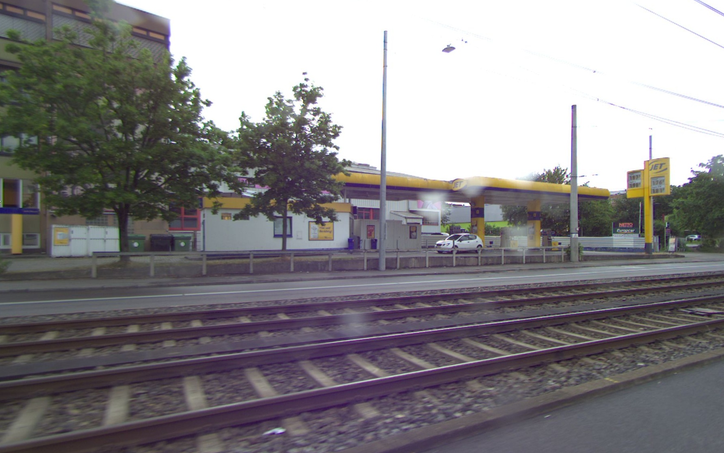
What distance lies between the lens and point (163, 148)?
1540cm

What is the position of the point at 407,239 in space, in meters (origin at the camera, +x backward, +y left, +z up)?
(-34.96, -3.98, -1.09)

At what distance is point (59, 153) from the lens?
46.2 feet

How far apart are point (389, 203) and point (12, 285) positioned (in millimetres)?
45100

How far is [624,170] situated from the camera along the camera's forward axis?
3650cm

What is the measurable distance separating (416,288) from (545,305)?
3455mm

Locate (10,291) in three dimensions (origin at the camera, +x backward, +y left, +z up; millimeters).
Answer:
(-11563, 10265, -1835)

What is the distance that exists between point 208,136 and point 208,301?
11.9m

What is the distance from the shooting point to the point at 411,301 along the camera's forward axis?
31.7 ft

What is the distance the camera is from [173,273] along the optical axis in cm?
1650

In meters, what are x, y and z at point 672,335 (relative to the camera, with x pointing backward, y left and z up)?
(-6.34, -4.94, -1.66)

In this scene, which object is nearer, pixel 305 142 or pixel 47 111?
pixel 47 111

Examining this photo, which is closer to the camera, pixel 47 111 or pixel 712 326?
pixel 712 326

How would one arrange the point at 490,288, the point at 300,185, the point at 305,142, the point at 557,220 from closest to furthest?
the point at 490,288 < the point at 305,142 < the point at 300,185 < the point at 557,220

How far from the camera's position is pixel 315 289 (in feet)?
38.9

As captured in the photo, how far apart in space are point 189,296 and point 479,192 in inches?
1074

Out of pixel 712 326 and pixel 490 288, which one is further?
pixel 490 288

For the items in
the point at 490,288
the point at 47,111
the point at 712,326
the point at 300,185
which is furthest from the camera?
the point at 300,185

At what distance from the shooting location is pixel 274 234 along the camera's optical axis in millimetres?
25101

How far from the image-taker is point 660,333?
6.27m

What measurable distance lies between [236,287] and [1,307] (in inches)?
221

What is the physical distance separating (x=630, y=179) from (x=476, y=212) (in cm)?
1536

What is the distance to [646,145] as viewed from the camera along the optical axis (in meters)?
49.8
